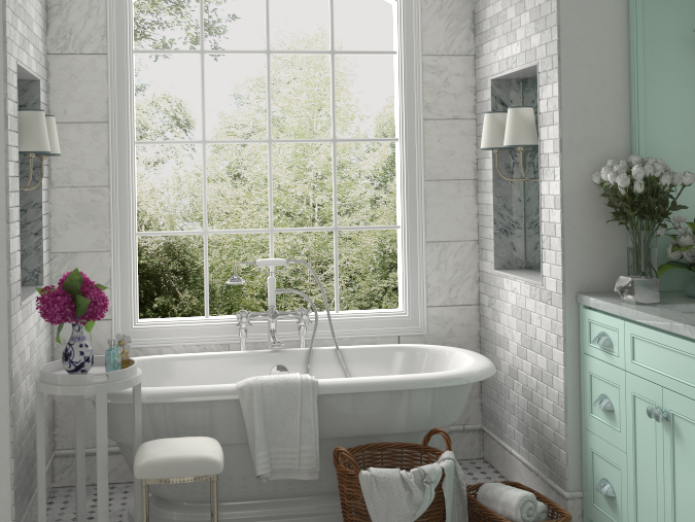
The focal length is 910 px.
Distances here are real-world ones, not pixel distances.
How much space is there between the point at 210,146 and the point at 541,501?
6820mm

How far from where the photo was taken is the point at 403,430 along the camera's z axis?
176 inches

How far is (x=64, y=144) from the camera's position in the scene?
504 centimetres

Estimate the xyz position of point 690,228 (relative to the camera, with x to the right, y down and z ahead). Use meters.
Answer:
(1.63, -0.16, 4.38)

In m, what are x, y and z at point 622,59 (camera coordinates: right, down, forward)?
(1.31, -0.96, 4.31)

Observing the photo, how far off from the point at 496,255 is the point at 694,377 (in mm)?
1922

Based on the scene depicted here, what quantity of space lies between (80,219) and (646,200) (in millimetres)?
3001

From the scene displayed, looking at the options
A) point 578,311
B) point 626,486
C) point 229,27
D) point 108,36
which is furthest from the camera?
point 229,27

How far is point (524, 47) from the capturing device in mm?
4645

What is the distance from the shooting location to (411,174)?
5.41 meters

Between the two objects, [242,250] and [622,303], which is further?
[242,250]

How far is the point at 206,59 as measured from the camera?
397 inches

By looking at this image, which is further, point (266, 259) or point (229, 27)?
point (229, 27)

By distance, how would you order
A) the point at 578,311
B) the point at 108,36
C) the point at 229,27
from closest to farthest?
1. the point at 578,311
2. the point at 108,36
3. the point at 229,27

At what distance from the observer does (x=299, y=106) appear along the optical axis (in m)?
10.3

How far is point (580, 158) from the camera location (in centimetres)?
431

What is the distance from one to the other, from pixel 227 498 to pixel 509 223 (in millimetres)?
2163

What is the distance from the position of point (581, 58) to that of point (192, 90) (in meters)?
6.56

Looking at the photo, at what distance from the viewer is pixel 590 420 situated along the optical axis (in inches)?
170

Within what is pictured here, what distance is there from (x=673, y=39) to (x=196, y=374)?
297 cm

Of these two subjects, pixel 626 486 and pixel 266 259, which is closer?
pixel 626 486

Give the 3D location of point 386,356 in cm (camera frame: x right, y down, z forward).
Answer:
(22, 53, 517)

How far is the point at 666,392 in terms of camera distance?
142 inches
